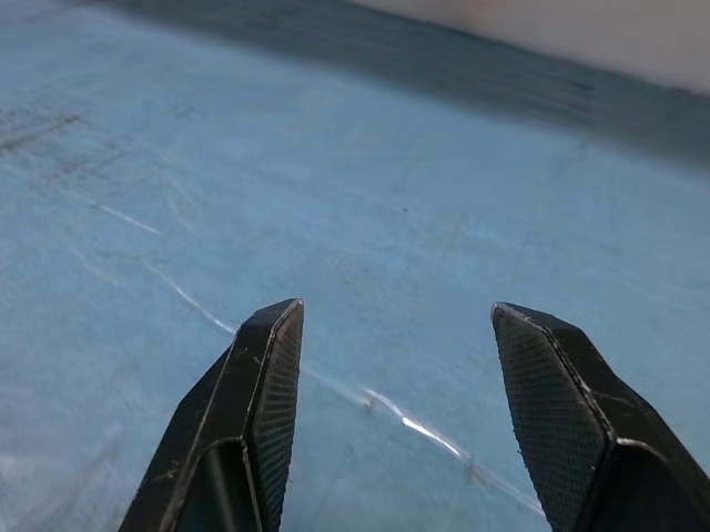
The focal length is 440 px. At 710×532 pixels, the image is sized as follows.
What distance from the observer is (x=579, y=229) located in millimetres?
243

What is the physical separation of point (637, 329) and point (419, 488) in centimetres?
12.8

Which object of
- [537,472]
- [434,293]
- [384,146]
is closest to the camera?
[537,472]

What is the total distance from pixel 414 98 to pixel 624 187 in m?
0.16

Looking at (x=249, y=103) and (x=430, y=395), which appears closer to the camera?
(x=430, y=395)

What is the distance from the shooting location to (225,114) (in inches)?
11.60

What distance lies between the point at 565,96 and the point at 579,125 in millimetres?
48

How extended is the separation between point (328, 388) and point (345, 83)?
0.890 feet

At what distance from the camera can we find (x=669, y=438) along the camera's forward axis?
0.06 meters

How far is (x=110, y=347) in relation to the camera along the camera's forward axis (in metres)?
0.16

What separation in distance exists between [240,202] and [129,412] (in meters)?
0.12

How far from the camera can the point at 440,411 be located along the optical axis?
0.507ft

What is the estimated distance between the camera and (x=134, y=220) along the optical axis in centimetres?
20.9

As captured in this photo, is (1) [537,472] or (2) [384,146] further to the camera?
(2) [384,146]

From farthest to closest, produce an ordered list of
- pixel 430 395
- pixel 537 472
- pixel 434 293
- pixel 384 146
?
pixel 384 146 > pixel 434 293 > pixel 430 395 > pixel 537 472

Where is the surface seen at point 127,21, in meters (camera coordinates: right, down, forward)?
(-0.208, -0.231, 0.403)

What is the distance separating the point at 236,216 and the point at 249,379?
0.526ft

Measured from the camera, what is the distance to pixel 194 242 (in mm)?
202

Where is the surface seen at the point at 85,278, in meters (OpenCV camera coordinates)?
(-0.109, 0.004, 0.179)

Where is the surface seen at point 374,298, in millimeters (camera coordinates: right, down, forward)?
(10, 13, 190)

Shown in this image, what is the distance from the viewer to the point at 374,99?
33.4 cm

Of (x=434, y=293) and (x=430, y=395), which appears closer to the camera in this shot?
(x=430, y=395)

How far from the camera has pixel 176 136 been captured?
26.8cm
